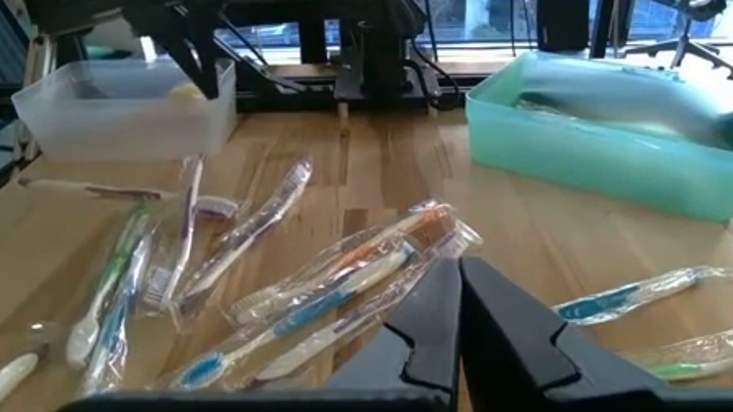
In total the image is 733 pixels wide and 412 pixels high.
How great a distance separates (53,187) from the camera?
1.542ft

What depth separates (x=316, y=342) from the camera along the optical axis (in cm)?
32.5

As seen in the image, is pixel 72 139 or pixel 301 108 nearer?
pixel 72 139

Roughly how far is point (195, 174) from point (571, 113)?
414mm

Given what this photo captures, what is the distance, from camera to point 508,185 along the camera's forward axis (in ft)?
1.57

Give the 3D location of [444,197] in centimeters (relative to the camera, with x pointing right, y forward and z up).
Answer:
(7.0, 46.6, 0.8)

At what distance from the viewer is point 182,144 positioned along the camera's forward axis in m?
0.54

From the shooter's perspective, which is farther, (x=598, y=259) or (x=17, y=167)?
(x=17, y=167)

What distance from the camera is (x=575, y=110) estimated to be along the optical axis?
1.963ft

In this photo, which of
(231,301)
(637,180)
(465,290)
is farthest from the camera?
(637,180)

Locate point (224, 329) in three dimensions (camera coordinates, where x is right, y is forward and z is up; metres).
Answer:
(-0.087, 0.344, -0.077)

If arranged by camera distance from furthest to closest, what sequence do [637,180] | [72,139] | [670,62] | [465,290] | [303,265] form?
[670,62] → [72,139] → [637,180] → [303,265] → [465,290]

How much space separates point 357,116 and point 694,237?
0.38 meters

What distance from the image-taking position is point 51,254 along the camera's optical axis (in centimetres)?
41.8

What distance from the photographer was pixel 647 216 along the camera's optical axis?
42.7cm

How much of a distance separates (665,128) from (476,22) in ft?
10.16

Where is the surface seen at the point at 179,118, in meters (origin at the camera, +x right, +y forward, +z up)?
(-0.179, 0.524, 0.085)

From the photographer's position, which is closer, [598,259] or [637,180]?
[598,259]

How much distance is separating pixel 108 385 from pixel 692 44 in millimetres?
3774

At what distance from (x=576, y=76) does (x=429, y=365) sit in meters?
0.62

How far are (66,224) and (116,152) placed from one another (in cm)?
11.3

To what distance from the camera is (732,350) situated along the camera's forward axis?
11.75 inches

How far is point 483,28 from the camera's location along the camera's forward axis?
135.05 inches
